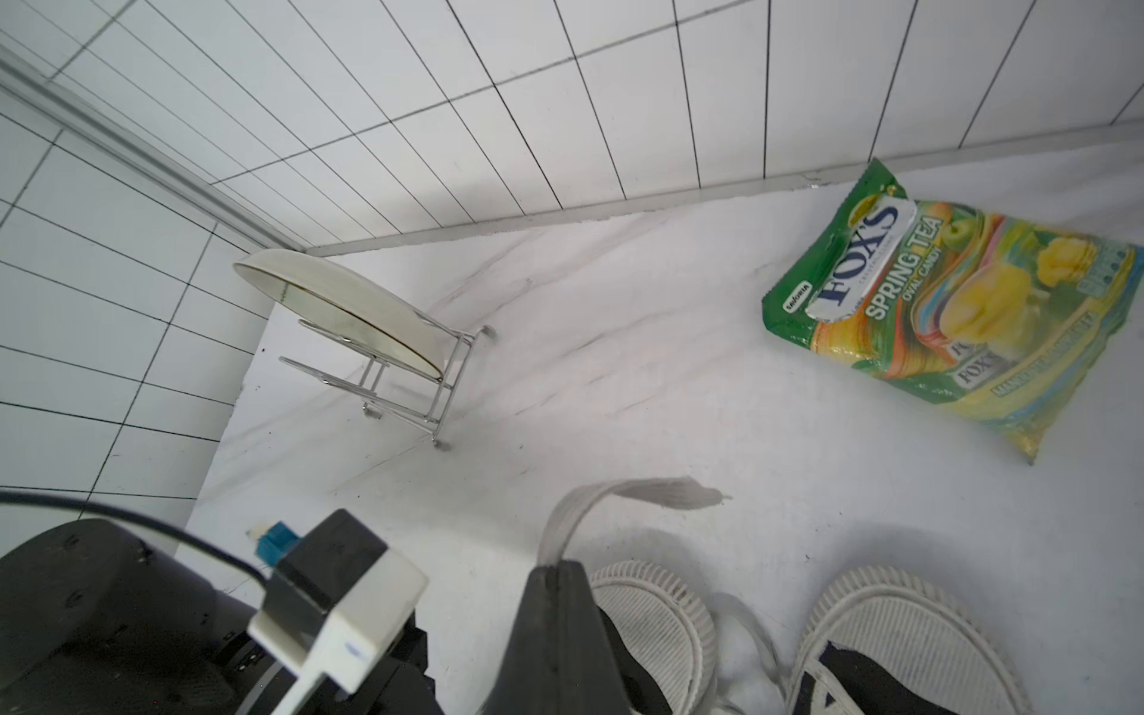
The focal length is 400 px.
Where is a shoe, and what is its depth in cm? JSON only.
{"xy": [657, 614], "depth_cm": 25.1}
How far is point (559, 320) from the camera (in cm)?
40.1
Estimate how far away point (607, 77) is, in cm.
32.5
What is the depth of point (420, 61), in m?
0.347
